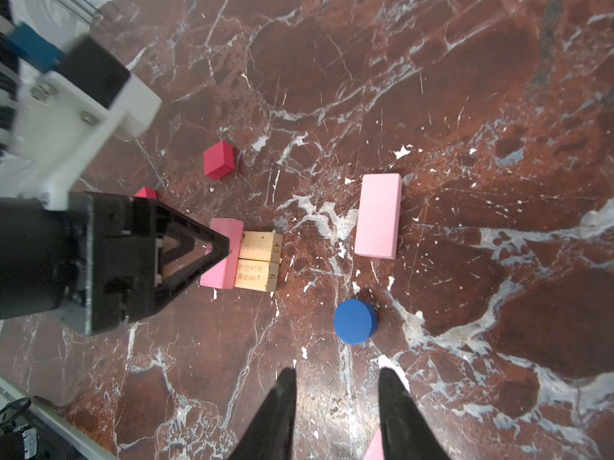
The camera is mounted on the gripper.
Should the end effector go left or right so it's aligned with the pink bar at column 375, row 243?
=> right
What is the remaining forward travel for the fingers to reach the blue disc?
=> around 8.1 cm
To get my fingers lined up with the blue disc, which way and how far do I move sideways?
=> right: 1.7 cm
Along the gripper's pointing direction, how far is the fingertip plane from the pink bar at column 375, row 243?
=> around 10.7 cm
